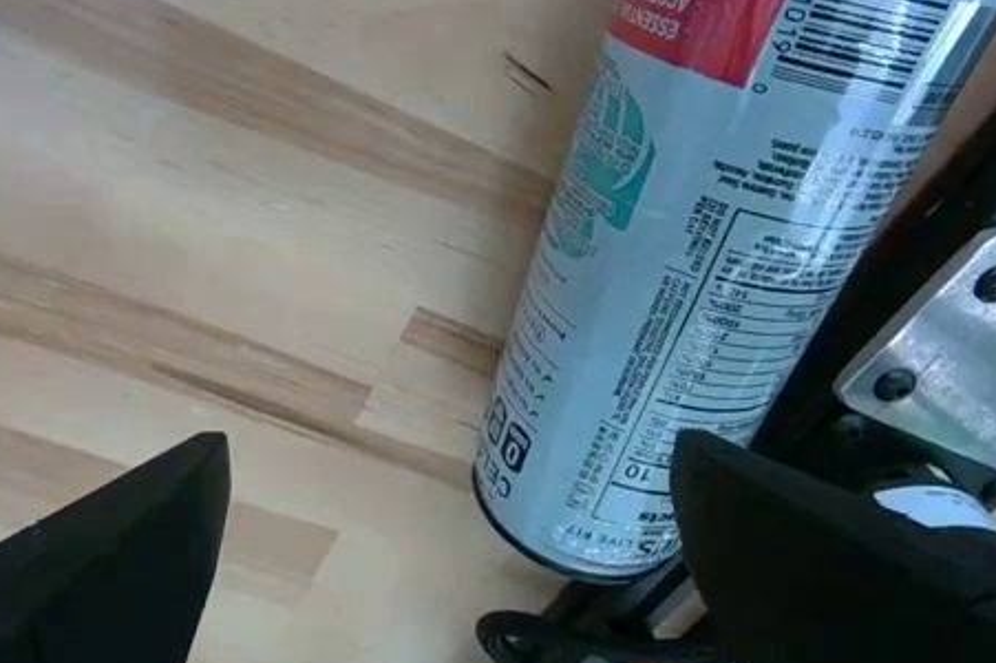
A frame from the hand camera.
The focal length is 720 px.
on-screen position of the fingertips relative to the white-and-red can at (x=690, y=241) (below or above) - Below.
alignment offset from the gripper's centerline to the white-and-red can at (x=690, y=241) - Right: 3.8cm, up: 3.1cm.
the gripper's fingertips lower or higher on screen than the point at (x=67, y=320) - Lower.
